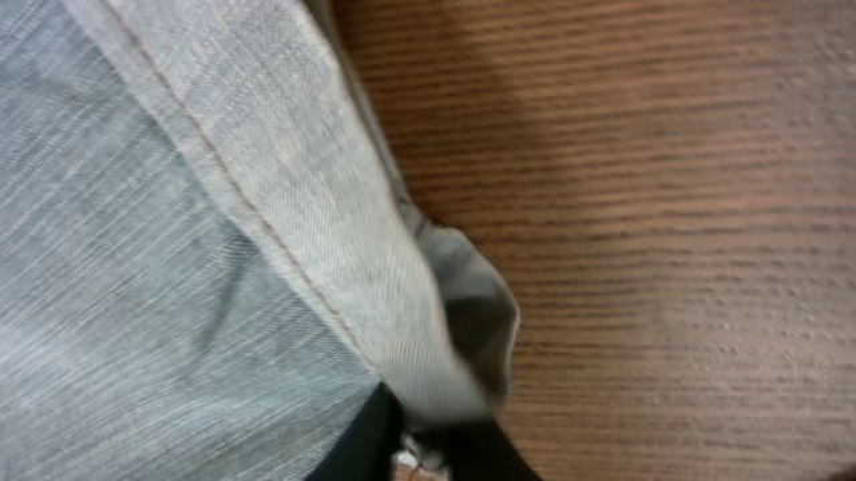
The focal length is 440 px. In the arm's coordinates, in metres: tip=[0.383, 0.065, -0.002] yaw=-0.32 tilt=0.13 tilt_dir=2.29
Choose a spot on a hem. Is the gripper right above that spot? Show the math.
Hem: pixel (335, 241)
Where the gripper would land: (428, 369)
Offset right in the picture ~ -0.021 m
Offset up in the picture ~ 0.032 m
Picture right, in the arm's axes = (cos(yaw), sin(yaw)) = (cos(-0.32), sin(-0.32)) = (0.949, -0.315)
Picture up, in the arm's axes = (-sin(yaw), cos(yaw)) = (0.315, 0.949)
Move = offset right * picture right + offset up * picture up = -0.021 * (0.949, -0.315) + 0.032 * (0.315, 0.949) = (-0.010, 0.037) m
New position = tip + move = (0.383, 0.065) + (-0.010, 0.037) = (0.373, 0.102) m
Length of the move = sqrt((-0.010)**2 + 0.037**2) = 0.038 m
Lined up (within 0.02 m)? 0.038 >= 0.02, so no
